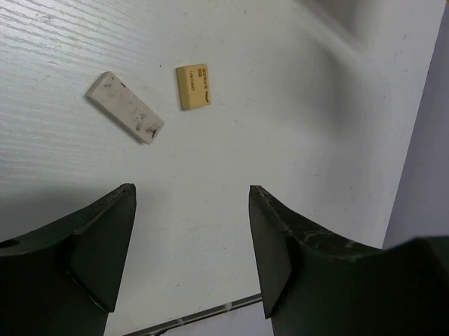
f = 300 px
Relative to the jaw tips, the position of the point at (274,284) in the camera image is lower.
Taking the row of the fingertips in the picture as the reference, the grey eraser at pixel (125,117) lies above it.
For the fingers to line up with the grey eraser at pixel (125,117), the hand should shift 4.6 cm left.
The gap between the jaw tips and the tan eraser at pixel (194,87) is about 10.5 cm.
